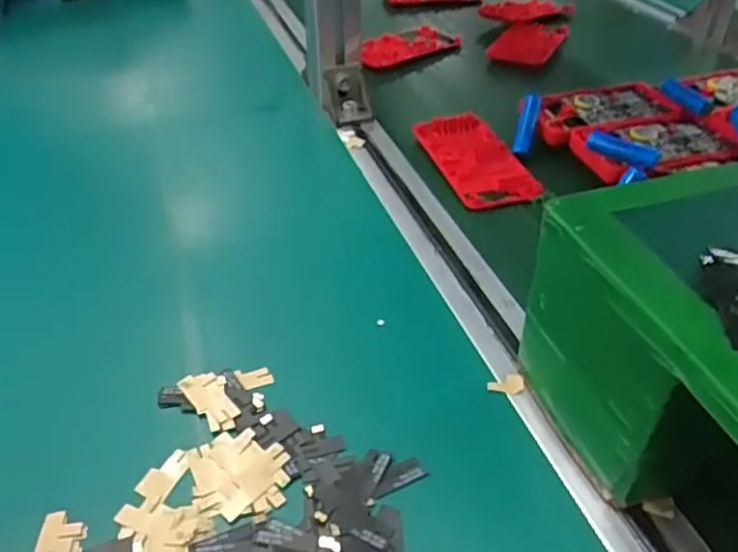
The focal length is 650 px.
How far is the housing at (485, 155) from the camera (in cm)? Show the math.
Opposite edges: (412, 126), (542, 193)
Actual size ≈ 11.3 cm
Size in pixels = √((542 − 412)² + (193 − 126)²) = 146 px
Depth = focal length × actual size / size in pixels = 650 × 11.3 / 146 = 50.3 cm
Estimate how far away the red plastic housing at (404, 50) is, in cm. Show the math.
Opposite edges: (363, 65), (458, 37)
Actual size ≈ 10.6 cm
Size in pixels = √((458 − 363)² + (65 − 37)²) = 99 px
Depth = focal length × actual size / size in pixels = 650 × 10.6 / 99 = 69.6 cm
